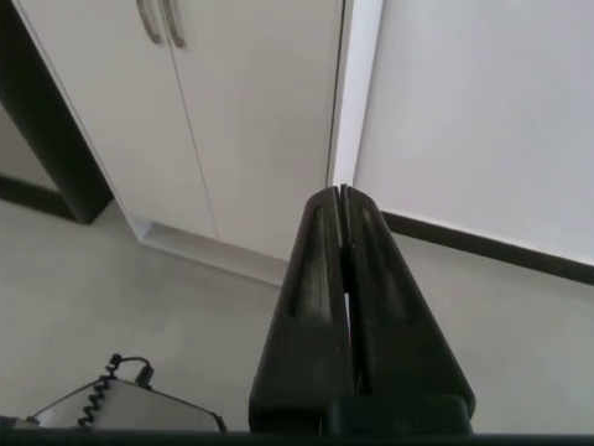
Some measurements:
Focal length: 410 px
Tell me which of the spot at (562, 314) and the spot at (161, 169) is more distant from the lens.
The spot at (562, 314)

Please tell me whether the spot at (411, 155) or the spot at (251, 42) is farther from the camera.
The spot at (411, 155)

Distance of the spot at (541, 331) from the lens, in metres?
1.019 m

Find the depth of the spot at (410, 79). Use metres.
0.861 m

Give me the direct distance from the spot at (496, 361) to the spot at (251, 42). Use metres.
0.912 m

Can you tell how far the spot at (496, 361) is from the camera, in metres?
0.985 m

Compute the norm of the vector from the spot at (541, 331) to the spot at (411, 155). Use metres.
0.561 m

